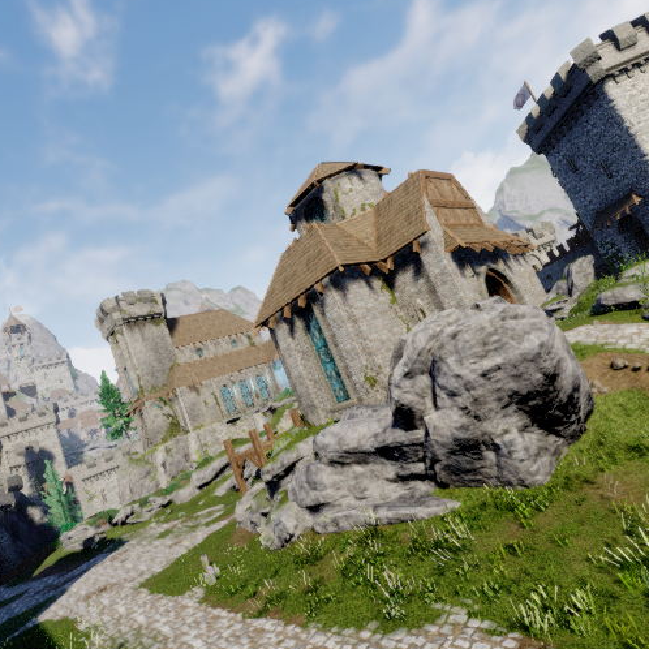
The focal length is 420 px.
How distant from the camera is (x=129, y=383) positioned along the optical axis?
2142 inches

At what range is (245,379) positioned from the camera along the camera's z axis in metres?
58.3

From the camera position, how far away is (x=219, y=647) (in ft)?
37.8

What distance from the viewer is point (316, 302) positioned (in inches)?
754

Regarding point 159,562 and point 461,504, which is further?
point 159,562

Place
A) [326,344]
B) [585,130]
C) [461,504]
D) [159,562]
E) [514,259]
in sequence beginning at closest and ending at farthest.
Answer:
1. [461,504]
2. [326,344]
3. [159,562]
4. [514,259]
5. [585,130]

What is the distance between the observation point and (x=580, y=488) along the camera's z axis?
1177 cm

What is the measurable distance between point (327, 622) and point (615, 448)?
919cm

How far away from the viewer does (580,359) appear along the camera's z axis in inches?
584

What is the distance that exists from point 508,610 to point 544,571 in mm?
1906

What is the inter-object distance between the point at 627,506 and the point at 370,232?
1455 centimetres

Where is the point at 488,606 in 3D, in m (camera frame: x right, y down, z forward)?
(3.43, 5.98, 9.13)

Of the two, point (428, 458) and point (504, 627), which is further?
point (428, 458)

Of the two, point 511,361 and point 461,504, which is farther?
point 461,504

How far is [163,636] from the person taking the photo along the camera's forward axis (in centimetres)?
1355

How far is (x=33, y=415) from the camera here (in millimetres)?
71949

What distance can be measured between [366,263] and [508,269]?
7632mm

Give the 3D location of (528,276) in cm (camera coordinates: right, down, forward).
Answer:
(1448, -342, 3104)

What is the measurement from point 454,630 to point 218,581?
11238 mm

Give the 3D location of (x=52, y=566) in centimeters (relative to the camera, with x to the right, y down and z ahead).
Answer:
(-2664, 2364, 3895)

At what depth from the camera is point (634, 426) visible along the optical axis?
12.4 metres

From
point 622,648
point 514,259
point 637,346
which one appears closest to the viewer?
point 622,648

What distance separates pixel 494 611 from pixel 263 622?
6.63 metres
